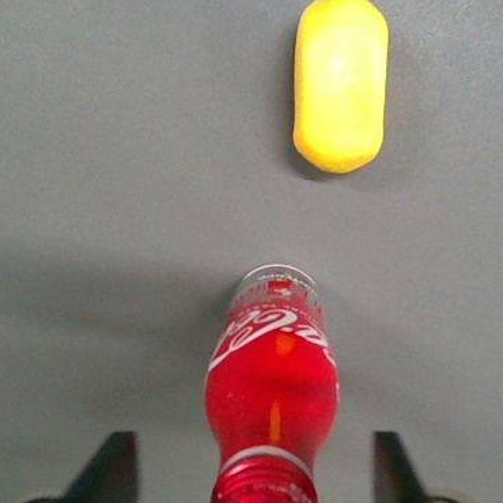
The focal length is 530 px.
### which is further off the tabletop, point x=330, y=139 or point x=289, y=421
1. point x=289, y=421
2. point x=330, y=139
1. point x=289, y=421

